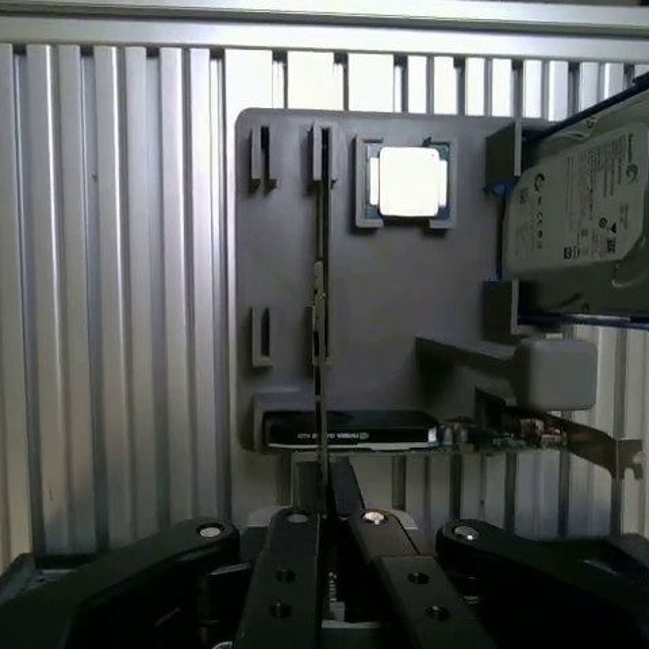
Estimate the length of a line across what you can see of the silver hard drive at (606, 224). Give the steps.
Physical size ≈ 10.0 cm
Opposite edges: (606, 313), (608, 104)
Apparent size = √((608 - 606)² + (313 - 104)²) = 209 px
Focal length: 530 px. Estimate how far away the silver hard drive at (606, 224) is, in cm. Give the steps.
Distance from the camera = focal length × physical size / apparent size = 530 × 10.0 / 209 = 25.4 cm
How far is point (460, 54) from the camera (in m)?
0.349
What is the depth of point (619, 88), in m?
0.360
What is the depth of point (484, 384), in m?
0.355
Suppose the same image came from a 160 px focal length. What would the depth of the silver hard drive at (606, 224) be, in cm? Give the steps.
Distance from the camera = focal length × physical size / apparent size = 160 × 10.0 / 209 = 7.7 cm
